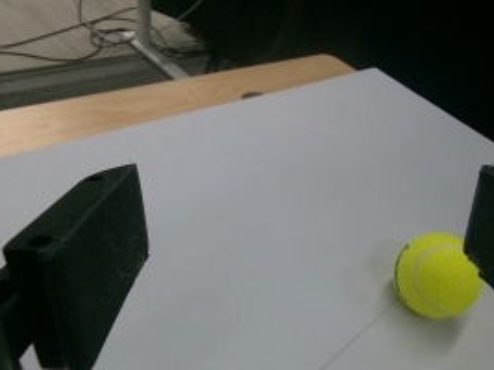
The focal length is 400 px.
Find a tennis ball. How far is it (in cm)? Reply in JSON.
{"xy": [437, 282], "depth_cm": 28.9}
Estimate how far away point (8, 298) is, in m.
0.069
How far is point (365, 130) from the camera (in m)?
0.535
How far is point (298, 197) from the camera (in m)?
0.398
